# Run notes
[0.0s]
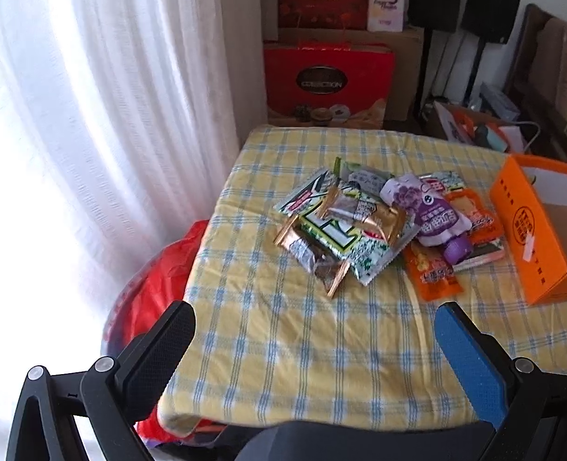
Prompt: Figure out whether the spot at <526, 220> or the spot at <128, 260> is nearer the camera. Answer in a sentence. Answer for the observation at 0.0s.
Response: Of the spot at <128, 260> and the spot at <526, 220>, the camera is closer to the spot at <526, 220>.

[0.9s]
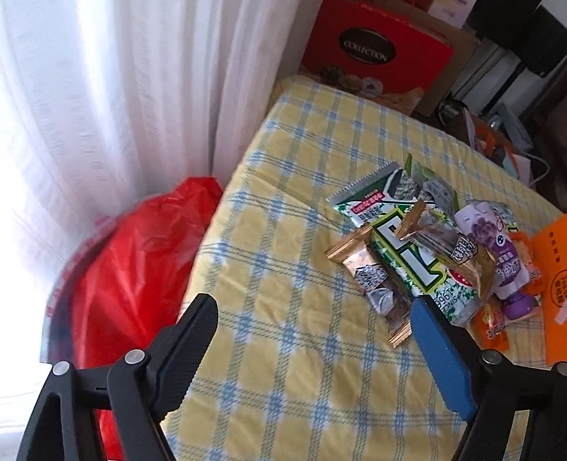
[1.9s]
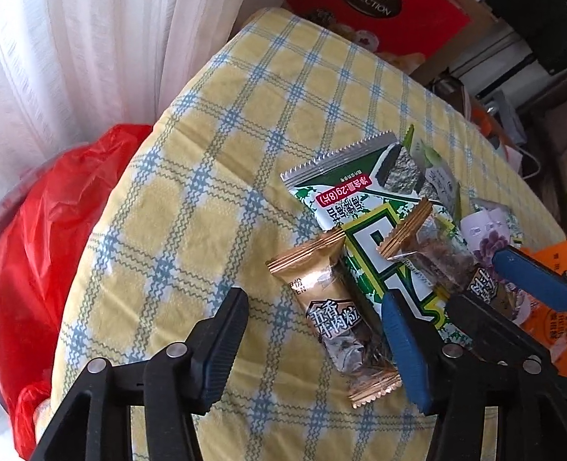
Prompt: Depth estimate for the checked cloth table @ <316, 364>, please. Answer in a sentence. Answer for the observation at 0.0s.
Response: Looking through the camera, the checked cloth table @ <316, 364> is about 21.8 cm away.

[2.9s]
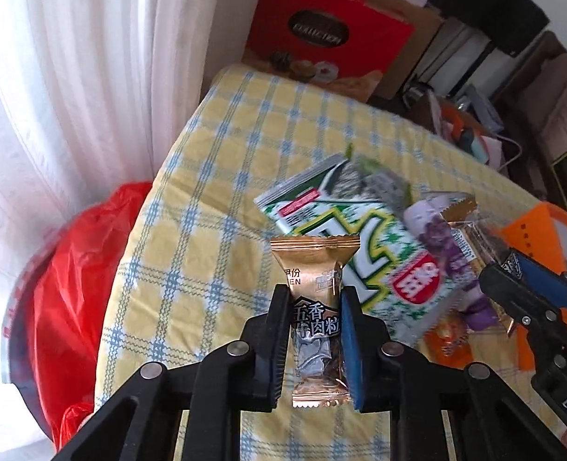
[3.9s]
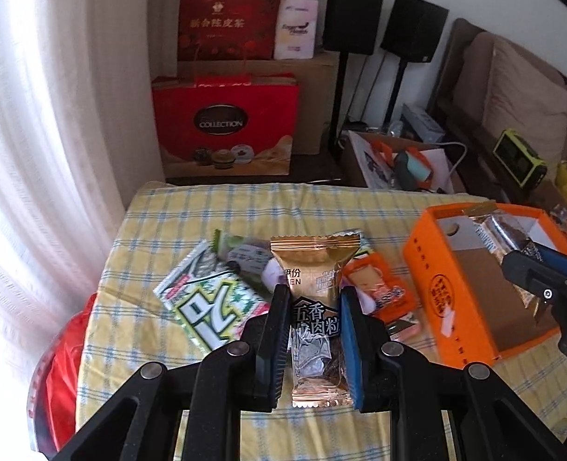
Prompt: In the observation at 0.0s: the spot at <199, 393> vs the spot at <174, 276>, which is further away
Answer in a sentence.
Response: Looking at the spot at <199, 393> and the spot at <174, 276>, the one further back is the spot at <174, 276>.

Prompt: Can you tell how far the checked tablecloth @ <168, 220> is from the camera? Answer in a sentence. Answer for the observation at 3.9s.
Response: The depth of the checked tablecloth @ <168, 220> is 34.4 cm.

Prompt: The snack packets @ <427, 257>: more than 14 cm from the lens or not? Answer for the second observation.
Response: yes

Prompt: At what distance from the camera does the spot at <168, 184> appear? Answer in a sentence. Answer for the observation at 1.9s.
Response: The spot at <168, 184> is at a depth of 13.0 cm.

